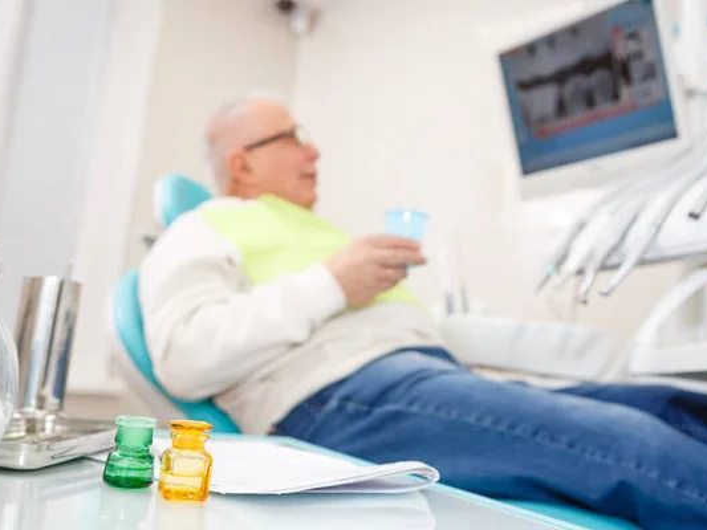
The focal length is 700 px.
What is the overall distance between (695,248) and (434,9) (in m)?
1.83

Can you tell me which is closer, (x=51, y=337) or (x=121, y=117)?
(x=51, y=337)

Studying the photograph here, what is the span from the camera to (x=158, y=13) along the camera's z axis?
7.50 feet

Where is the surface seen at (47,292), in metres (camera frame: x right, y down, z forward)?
(-0.31, 0.03, 0.70)

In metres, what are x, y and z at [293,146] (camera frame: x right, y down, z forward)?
(-0.13, -0.25, 1.49)

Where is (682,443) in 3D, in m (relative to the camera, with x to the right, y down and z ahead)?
(0.34, 0.19, 0.74)

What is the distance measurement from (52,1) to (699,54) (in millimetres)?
1507

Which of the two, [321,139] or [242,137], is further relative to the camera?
[321,139]

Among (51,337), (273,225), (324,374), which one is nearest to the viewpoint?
(51,337)

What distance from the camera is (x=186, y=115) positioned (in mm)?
2358

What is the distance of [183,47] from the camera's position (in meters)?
2.37

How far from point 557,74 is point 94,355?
4.87 feet

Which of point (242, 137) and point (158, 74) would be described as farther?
point (158, 74)

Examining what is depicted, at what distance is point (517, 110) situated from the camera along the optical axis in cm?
171

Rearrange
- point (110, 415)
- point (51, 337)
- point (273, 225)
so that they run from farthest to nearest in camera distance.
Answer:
1. point (110, 415)
2. point (273, 225)
3. point (51, 337)

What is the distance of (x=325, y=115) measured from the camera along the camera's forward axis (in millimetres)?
2754

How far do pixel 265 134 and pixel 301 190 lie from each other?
0.48 feet

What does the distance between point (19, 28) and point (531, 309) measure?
5.05ft

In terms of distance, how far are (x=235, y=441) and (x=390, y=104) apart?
1901mm

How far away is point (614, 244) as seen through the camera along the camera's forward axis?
0.97 meters

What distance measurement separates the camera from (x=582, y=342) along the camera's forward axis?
1.46 meters

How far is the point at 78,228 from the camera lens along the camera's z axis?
6.73 feet

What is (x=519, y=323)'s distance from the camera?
1489 millimetres
